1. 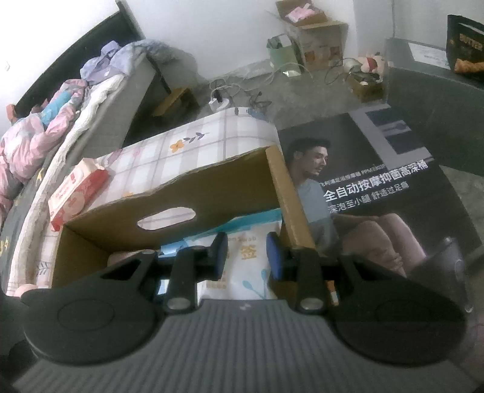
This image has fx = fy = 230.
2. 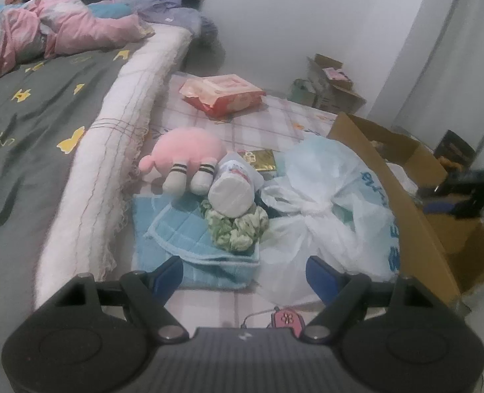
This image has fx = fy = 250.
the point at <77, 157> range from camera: 9.5 in
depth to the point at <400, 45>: 46.9 in
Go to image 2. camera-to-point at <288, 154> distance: 13.4 in
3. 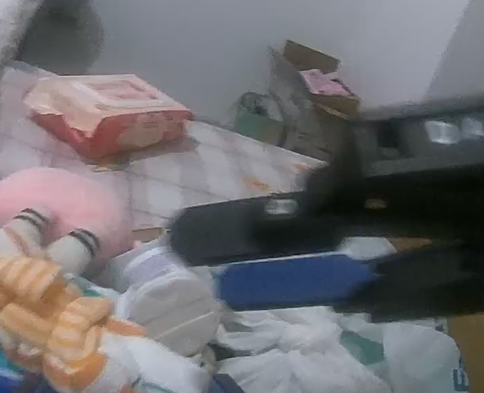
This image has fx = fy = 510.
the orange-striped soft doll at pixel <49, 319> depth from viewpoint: 7.6 in
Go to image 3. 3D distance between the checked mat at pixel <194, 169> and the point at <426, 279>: 17.6 in
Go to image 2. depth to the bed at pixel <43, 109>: 13.1 in
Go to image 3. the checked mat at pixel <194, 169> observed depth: 23.9 in
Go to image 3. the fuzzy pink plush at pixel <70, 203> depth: 12.2 in
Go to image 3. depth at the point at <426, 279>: 7.2 in
